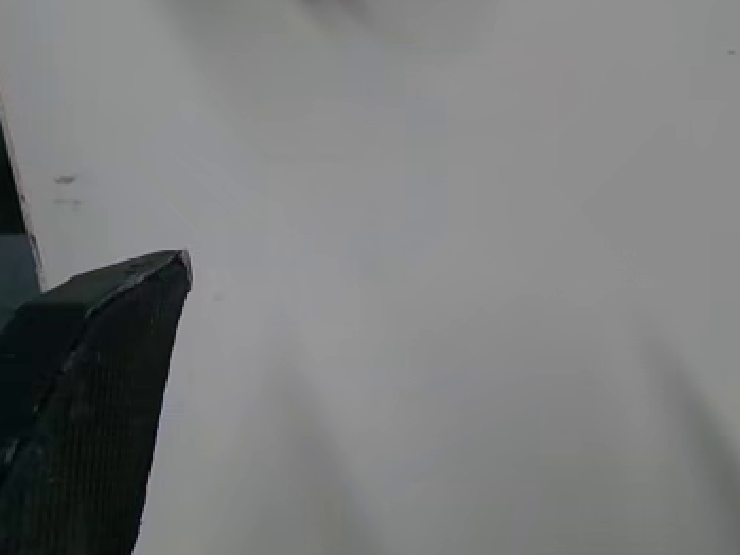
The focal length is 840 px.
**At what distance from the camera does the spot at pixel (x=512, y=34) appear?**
0.210 m

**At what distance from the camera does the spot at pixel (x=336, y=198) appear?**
0.197 m

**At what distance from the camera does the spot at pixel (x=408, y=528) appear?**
0.176 m

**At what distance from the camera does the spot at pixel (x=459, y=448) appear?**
0.181 m

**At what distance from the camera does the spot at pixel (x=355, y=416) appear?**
0.182 m

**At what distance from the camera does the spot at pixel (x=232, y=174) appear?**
0.198 m

